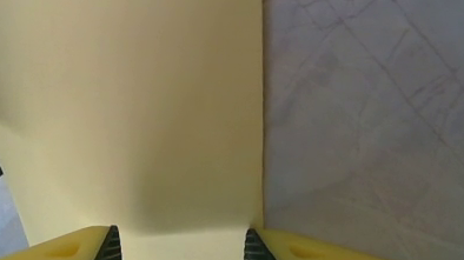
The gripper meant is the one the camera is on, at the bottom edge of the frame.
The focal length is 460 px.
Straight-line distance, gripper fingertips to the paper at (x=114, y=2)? The fingertips are 51 millimeters from the paper at (x=114, y=2).
